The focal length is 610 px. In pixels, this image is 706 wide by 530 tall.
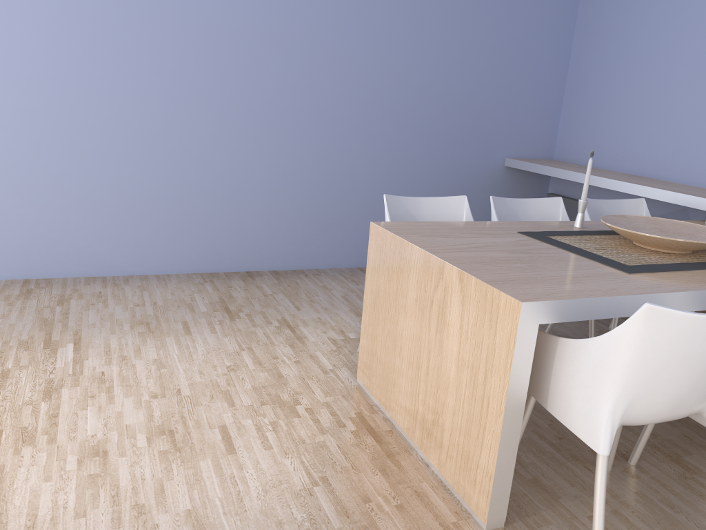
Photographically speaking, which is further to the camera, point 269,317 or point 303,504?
point 269,317

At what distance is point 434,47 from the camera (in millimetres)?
4230

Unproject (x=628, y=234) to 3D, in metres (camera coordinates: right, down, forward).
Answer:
(1.06, -0.12, 2.34)

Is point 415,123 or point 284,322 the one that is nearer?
point 284,322

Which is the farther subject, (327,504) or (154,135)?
(154,135)

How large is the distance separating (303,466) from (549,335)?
3.02 ft

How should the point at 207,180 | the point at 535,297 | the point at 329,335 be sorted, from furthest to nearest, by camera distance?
the point at 207,180
the point at 329,335
the point at 535,297

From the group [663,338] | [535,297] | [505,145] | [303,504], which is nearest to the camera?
[663,338]

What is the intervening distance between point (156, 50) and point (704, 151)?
10.9 feet

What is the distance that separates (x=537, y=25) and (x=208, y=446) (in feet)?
12.6

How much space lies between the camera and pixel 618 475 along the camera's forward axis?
84.7 inches

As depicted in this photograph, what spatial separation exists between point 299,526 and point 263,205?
2.62 m

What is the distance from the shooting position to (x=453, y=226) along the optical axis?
2555mm

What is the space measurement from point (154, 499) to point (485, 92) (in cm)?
365

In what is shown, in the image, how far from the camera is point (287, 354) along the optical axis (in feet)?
9.56

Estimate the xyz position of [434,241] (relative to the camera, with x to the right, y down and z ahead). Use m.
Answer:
(0.30, -0.08, 2.24)

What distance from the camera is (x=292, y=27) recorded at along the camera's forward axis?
3834 mm

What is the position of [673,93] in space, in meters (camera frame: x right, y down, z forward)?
(2.02, -1.08, 3.85)

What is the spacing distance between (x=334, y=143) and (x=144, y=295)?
159cm

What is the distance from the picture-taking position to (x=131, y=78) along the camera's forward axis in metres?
3.57

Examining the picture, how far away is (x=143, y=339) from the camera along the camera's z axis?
2.94m

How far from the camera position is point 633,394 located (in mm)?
1553

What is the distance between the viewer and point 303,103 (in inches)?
157
